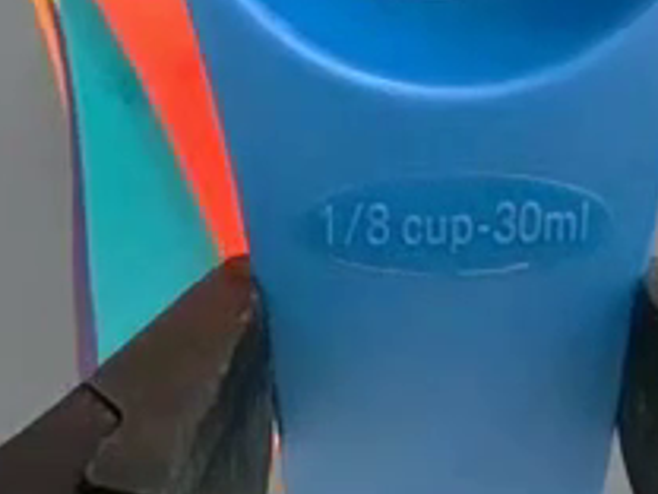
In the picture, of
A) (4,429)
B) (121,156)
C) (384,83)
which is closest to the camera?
(384,83)

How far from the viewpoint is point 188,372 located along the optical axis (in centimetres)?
7.9

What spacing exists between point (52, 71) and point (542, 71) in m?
0.191

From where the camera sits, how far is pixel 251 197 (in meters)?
0.090

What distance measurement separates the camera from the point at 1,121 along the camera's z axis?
0.835 feet

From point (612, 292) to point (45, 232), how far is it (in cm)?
17.9

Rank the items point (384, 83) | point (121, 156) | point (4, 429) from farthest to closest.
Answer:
point (4, 429) > point (121, 156) > point (384, 83)

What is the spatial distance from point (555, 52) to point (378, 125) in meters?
0.016

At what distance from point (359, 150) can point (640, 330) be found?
0.032 m

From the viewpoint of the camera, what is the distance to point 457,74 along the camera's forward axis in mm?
84

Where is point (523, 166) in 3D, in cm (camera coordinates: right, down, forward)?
(1.7, -0.7, 8.7)

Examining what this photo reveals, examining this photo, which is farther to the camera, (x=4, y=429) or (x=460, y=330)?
(x=4, y=429)

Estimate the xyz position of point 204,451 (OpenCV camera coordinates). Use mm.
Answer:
(-9, 14, 74)

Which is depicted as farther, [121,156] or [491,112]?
[121,156]

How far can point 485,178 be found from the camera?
3.45 inches

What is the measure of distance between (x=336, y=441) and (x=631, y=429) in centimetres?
2.9

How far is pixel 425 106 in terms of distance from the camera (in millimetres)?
84

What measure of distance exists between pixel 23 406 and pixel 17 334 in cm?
1.7

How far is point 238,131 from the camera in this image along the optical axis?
88mm

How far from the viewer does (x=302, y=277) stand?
0.094 m

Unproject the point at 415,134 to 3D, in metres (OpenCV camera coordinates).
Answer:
(0.007, -0.009, 0.085)

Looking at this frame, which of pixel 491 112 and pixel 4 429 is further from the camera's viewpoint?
pixel 4 429

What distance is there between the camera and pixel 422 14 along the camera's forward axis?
0.296ft
